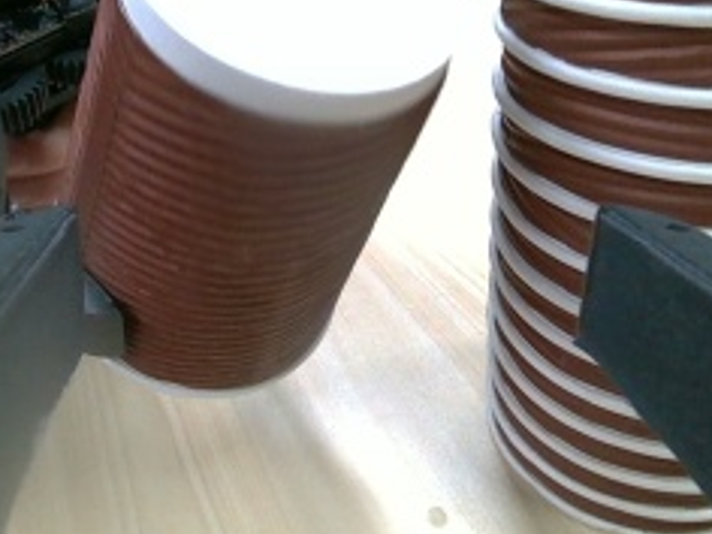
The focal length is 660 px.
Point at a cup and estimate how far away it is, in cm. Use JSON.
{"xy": [276, 31], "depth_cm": 10.9}
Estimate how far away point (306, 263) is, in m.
0.137
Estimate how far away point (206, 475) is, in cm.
23.1
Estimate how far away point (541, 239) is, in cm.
15.6
